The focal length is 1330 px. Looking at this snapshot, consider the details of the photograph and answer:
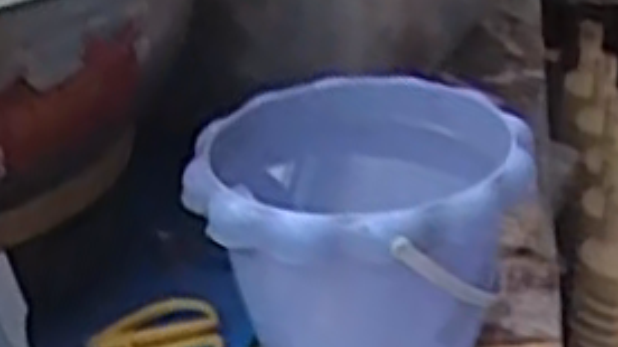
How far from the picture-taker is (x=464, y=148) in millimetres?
640

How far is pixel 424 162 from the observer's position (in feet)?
2.176

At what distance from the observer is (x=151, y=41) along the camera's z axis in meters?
0.622

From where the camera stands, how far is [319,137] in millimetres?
679

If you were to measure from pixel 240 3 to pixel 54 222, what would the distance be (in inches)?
8.21

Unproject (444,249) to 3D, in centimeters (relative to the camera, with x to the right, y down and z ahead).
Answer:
(5.6, 3.1, 54.3)

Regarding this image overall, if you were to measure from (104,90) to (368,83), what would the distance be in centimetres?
13.5

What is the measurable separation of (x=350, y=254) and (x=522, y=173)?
9.0 cm

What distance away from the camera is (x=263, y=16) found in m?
0.777

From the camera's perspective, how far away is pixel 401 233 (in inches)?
20.94

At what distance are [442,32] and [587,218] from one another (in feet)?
2.133

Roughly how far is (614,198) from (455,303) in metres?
0.918

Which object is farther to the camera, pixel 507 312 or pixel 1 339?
pixel 507 312

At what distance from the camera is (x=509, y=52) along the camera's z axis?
0.968 m

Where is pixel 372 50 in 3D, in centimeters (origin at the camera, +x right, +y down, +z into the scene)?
(3.8, -7.2, 78.3)

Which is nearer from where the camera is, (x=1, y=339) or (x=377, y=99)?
(x=1, y=339)

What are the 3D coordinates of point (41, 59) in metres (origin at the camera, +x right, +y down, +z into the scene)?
(-0.110, -0.047, 0.562)

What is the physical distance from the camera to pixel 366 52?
2.559ft

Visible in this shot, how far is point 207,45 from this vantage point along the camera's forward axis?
0.812 m

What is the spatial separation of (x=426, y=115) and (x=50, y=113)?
7.14 inches
